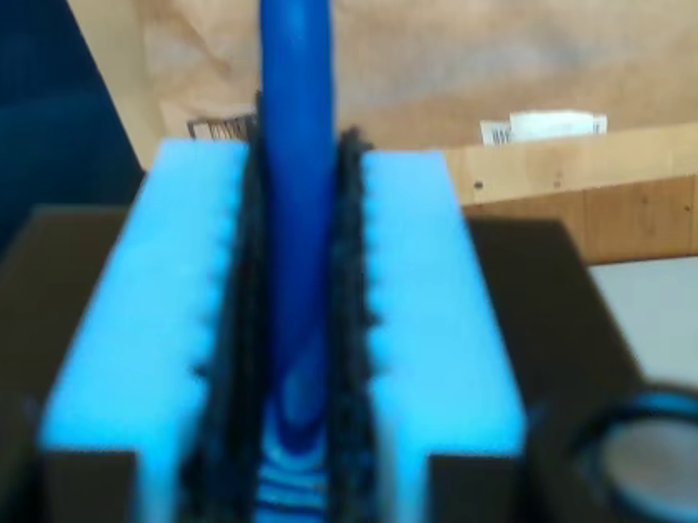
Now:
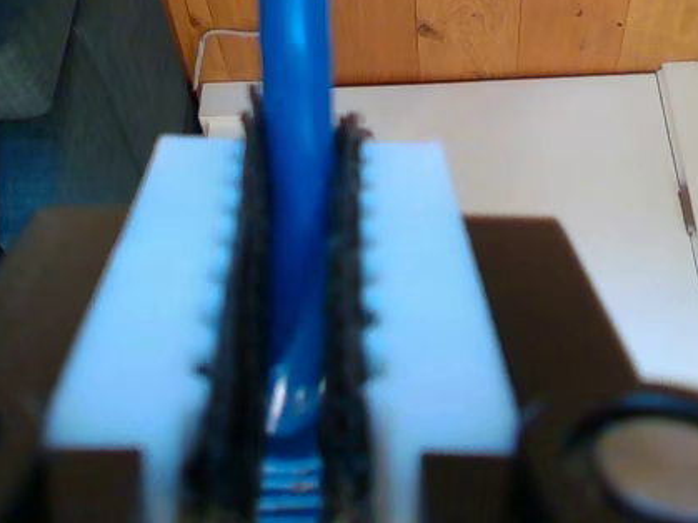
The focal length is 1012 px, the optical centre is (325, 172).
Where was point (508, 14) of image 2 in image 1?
[573, 204]
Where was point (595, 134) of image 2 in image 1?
[674, 318]
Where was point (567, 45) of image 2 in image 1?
[635, 231]
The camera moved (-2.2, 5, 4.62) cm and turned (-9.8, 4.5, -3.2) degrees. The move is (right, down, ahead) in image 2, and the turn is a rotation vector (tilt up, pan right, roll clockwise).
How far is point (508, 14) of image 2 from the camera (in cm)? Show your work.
Same point in image 1: (573, 204)
Lens distortion: small
With the camera's turn undone = (573, 204) rotated by (9.8, -4.5, 3.2) degrees = (494, 42)
Parallax in y = 42 - 14 = 28 px
Pixels from centre = 42 - 172 = -130 px
Depth = (focal length × move down - pixels from centre × move ahead) / parallax = (1012 × 5 - (-130) × 4.62) / 28 = (5060 - (-600.6)) / 28 = 5660.6 / 28 = 202.2 cm
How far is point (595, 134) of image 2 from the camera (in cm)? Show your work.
Same point in image 1: (674, 318)
Lens distortion: small
With the camera's turn undone = (674, 318) rotated by (9.8, -4.5, 3.2) degrees = (580, 159)
Parallax in y = 159 - 134 = 25 px
Pixels from centre = 159 - 172 = -13 px
Depth = (focal length × move down - pixels from centre × move ahead) / parallax = (1012 × 5 - (-13) × 4.62) / 25 = (5060 - (-60.06)) / 25 = 5120.06 / 25 = 204.8 cm
